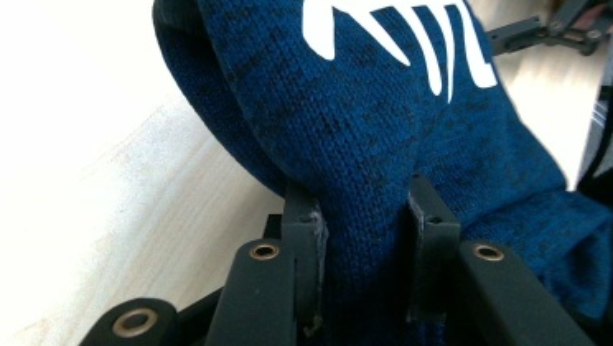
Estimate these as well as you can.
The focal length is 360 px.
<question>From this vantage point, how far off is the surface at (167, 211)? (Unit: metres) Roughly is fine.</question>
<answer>0.18 m</answer>
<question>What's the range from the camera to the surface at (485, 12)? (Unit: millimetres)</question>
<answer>280 mm</answer>
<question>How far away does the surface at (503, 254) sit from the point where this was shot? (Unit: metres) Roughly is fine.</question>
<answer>0.07 m</answer>
